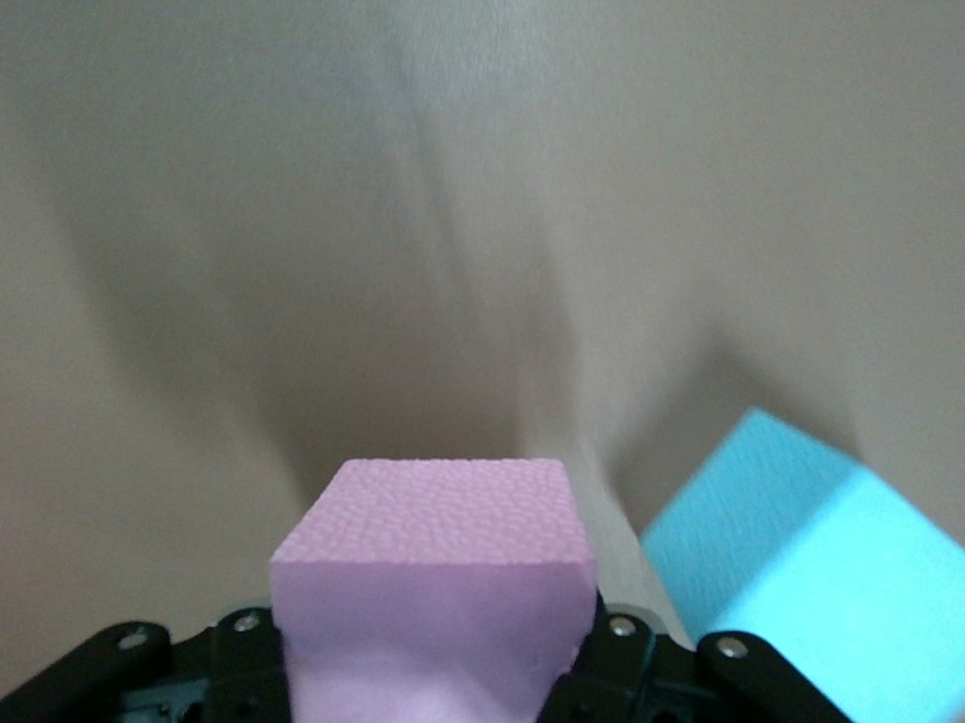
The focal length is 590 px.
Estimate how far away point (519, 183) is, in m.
0.178
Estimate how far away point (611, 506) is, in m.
0.196
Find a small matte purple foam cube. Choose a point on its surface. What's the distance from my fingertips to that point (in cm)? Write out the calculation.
Where the fingertips would meet: at (450, 588), depth: about 16.4 cm
Small matte purple foam cube: at (433, 583), depth: about 10.8 cm
Forward = object depth - fingertip depth = 10.8 - 16.4 = -5.6 cm
Right of the fingertips: about 0.0 cm
Down from the fingertips: about -2.2 cm
Distance = sqrt(forward^2 + right^2 + down^2) = sqrt((-5.6)^2 + 0.0^2 + (-2.2)^2) = 6.0 cm
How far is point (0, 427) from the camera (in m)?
0.191
